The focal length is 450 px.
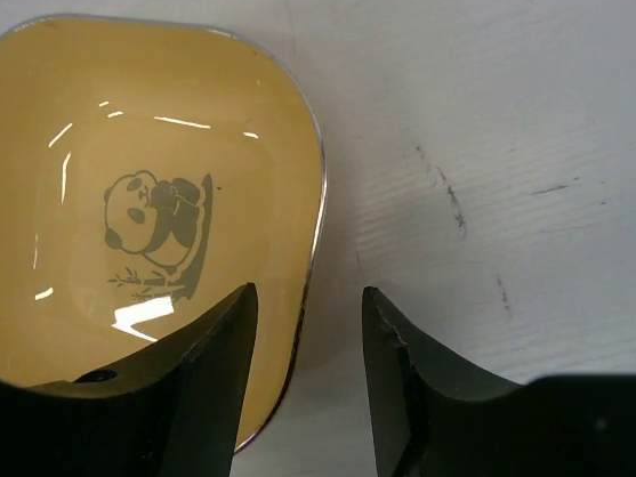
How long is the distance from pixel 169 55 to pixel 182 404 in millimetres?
129

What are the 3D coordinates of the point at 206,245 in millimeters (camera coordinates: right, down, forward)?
(-43, 3, 174)

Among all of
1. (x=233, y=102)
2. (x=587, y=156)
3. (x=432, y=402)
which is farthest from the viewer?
(x=233, y=102)

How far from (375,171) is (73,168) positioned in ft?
0.393

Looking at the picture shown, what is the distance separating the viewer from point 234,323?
0.401 feet

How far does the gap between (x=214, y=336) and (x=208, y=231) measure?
80 millimetres

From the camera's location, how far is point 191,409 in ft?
0.271

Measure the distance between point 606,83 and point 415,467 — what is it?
13.8 cm

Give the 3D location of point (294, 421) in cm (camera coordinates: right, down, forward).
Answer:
(-0.9, 7.0, 16.9)

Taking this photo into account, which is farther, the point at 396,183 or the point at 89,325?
the point at 89,325

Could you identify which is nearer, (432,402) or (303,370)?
(432,402)

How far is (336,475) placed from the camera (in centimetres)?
16.5

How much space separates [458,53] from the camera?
0.509 feet

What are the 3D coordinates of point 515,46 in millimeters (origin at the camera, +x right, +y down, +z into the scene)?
(67, -65, 151)

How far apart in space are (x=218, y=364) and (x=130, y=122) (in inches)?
4.58

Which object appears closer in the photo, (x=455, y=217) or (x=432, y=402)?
(x=432, y=402)

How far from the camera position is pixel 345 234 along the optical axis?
0.539 feet

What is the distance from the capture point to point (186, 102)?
0.173 metres

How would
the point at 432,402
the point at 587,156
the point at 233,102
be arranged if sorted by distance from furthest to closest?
the point at 233,102 > the point at 587,156 > the point at 432,402

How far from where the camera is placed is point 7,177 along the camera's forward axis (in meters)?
0.172

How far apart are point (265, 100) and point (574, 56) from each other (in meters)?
0.106

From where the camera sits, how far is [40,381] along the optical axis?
173 millimetres

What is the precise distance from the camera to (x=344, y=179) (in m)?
0.165
